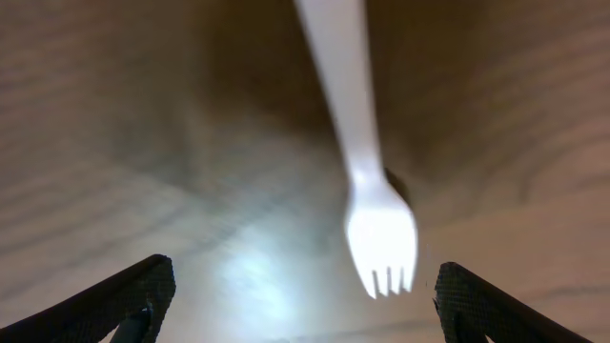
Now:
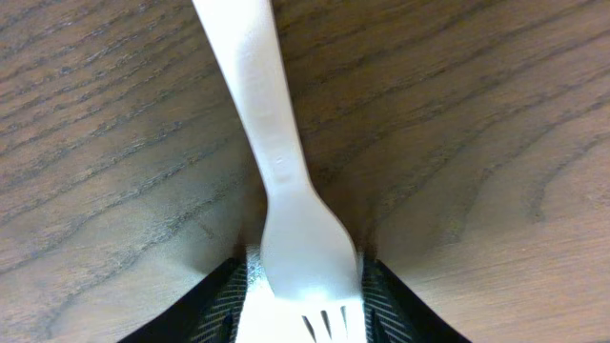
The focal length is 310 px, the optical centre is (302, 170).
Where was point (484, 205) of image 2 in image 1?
[488, 190]
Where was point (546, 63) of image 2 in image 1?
[534, 93]
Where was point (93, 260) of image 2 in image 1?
[194, 231]
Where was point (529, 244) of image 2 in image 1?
[515, 217]
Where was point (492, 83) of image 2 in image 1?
[499, 105]
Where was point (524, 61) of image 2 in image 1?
[521, 91]
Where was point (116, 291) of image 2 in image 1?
[210, 255]
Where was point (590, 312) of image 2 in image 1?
[551, 265]
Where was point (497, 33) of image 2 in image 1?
[504, 72]
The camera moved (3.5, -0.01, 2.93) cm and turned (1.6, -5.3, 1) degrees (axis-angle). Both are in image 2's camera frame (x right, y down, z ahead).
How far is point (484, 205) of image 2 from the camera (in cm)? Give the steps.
In image 1: (488, 190)
Lens distortion: small
Without the rotation = (488, 190) rotated by (-1.6, 5.3, -1) degrees = (530, 197)
Shift in x = 530 − 484 = 46 px
Pixels from centre = 530 − 302 = 228 px
Depth = (focal length × move right − pixels from centre × move ahead) ÷ shift = (310 × 3.5 − 228 × 2.93) ÷ 46 = (1085 − 668.04) ÷ 46 = 416.96 ÷ 46 = 9.1 cm
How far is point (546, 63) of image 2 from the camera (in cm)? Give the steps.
In image 1: (534, 93)
Lens distortion: small
Without the rotation = (534, 93) rotated by (-1.6, 5.3, -1) degrees = (579, 92)
Shift in x = 579 − 546 = 33 px
Pixels from centre = 579 − 302 = 277 px
Depth = (focal length × move right − pixels from centre × move ahead) ÷ shift = (310 × 3.5 − 277 × 2.93) ÷ 33 = (1085 − 811.61) ÷ 33 = 273.39 ÷ 33 = 8.3 cm
